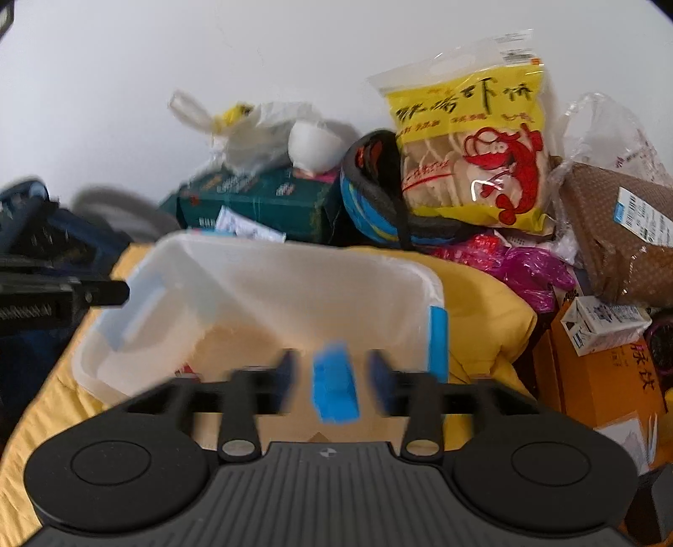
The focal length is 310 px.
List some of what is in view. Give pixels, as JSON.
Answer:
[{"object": "clear bin", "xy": [261, 290]}]

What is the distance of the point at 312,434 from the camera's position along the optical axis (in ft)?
0.946

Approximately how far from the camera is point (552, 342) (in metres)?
0.312

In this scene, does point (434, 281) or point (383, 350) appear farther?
point (383, 350)

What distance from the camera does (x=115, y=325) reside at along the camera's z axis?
0.747 ft

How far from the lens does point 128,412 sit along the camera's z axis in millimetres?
64

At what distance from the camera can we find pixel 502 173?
0.330 m

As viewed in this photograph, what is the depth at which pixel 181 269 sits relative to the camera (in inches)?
12.12

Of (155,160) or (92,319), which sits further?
(155,160)

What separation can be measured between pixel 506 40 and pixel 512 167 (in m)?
0.216

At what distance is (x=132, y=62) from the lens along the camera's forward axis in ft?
1.586

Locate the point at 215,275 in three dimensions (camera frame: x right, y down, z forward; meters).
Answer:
(-0.126, -0.008, 0.318)

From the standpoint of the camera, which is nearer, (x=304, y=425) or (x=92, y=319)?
(x=304, y=425)

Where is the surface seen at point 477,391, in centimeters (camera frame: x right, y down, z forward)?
(4.1, 3.1, 7.9)

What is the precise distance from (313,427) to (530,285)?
1.024 feet

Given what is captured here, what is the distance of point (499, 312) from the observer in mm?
294

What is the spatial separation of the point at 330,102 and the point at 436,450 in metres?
0.574

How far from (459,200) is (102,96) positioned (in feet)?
2.923
